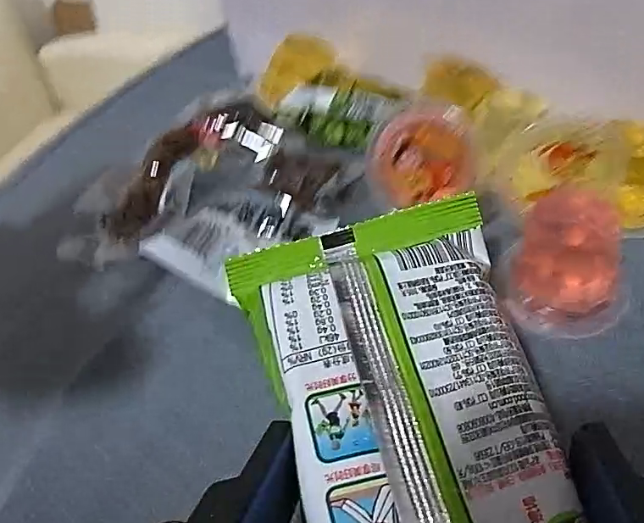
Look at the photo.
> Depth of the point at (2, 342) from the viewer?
208 millimetres
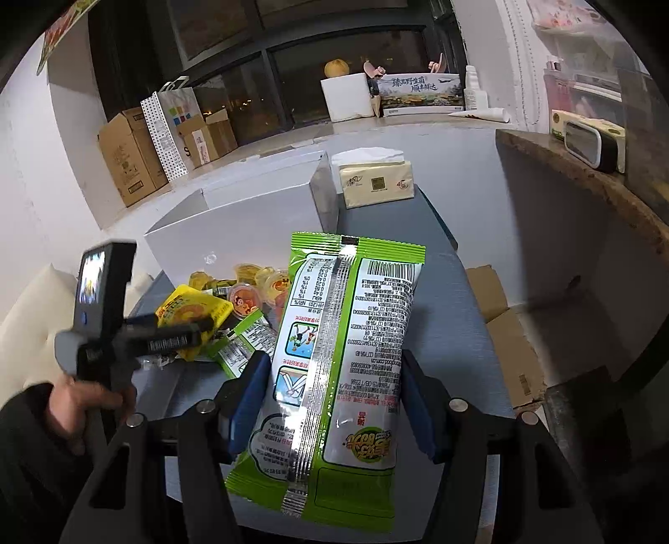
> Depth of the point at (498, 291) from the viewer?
682 millimetres
